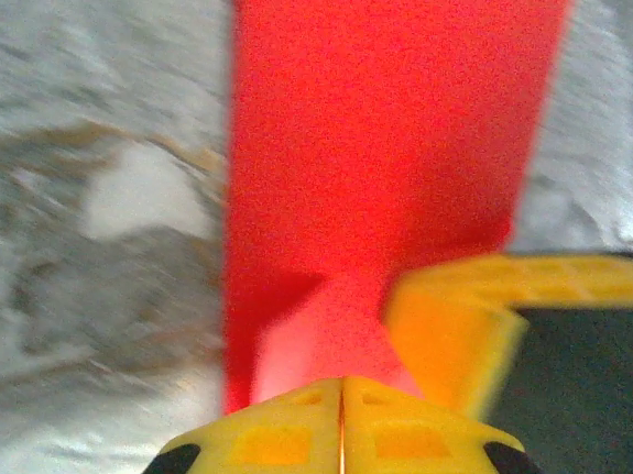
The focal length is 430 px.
When you look at this photo, can you tell me which of the two, the red paper at x=383, y=128 or the spot at pixel x=369, y=430, is positioned farther away from the camera that took it?
A. the spot at pixel x=369, y=430 B. the red paper at x=383, y=128
B
Would the spot at pixel x=85, y=17 be more than 27mm from the camera in this shot?
A. Yes B. No
A
what depth is the spot at pixel x=433, y=251 at
A. 125mm B. 83mm C. 187mm
A
Is the camera more than 180mm away from the spot at pixel x=146, y=260?
A. No B. Yes
A
Estimate how far from the lens the spot at pixel x=286, y=90 is.
A. 43mm B. 86mm
B
Guess how far the spot at pixel x=100, y=406 is from the lens.
A. 88mm B. 175mm
A
